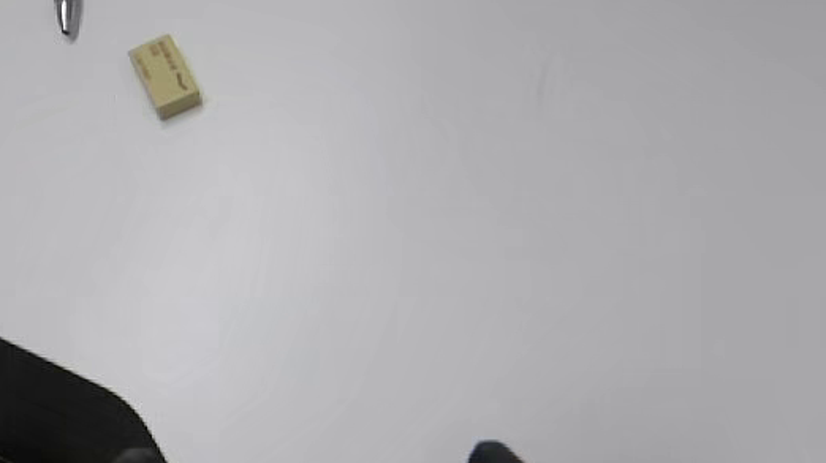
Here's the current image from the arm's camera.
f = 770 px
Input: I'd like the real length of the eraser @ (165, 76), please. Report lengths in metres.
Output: Approximately 0.035 metres.
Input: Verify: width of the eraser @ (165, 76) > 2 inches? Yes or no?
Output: No
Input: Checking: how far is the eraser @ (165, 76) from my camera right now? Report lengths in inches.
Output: I'd say 13.7 inches.
